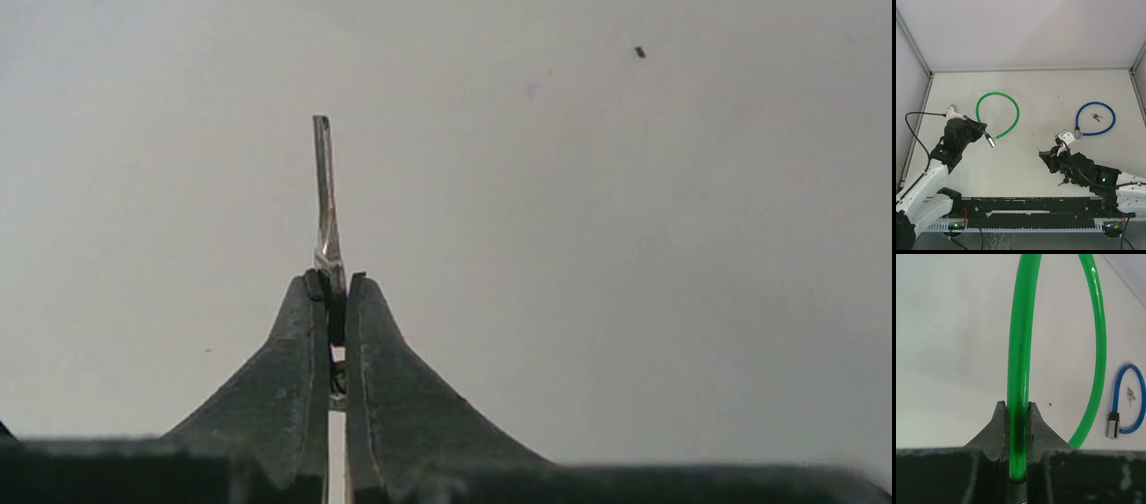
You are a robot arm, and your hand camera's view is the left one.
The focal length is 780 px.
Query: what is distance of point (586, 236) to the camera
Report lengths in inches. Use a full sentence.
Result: Along the camera's viewing axis, point (586, 236) is 12.5 in out.
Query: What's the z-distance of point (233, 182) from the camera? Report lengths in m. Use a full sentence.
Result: The distance between the lens and point (233, 182) is 0.349 m.
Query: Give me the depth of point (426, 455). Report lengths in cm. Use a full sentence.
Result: The depth of point (426, 455) is 7.2 cm.
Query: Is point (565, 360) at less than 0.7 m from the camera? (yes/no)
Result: yes
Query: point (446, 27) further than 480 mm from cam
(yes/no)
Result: no
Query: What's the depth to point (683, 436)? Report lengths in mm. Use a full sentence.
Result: The z-distance from the camera to point (683, 436) is 286 mm.
